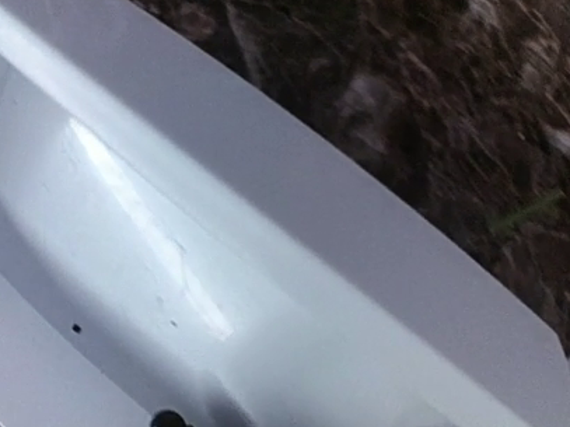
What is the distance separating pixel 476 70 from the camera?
73 millimetres

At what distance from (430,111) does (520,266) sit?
0.106 feet

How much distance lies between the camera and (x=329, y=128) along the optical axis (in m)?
0.084

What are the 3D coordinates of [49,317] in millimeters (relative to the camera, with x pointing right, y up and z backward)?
(-62, -27, -113)

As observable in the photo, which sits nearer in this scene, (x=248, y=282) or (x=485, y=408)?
(x=485, y=408)

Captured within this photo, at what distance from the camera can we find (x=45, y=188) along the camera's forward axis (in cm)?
10.3

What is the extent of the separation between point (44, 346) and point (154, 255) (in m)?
0.043

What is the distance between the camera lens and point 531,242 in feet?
0.256

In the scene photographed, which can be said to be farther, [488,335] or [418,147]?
[418,147]

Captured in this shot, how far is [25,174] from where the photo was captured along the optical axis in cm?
10.4

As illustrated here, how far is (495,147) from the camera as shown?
0.249 feet

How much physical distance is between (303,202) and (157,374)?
73 mm

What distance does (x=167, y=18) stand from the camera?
0.286 feet

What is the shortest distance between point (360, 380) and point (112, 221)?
0.061 m

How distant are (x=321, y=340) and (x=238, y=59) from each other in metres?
0.056

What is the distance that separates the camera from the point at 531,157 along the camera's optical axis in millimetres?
74

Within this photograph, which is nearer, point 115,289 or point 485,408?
point 485,408

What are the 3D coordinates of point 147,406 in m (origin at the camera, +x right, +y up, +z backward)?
(-0.035, -0.049, -0.111)

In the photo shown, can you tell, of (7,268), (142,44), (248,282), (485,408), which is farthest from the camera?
(7,268)

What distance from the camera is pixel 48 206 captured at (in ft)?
0.341

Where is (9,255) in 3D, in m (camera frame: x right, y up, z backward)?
(-0.073, -0.010, -0.112)

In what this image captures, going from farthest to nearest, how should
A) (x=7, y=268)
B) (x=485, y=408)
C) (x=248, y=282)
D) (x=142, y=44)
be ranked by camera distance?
(x=7, y=268)
(x=248, y=282)
(x=142, y=44)
(x=485, y=408)

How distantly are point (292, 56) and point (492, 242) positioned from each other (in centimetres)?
4.9
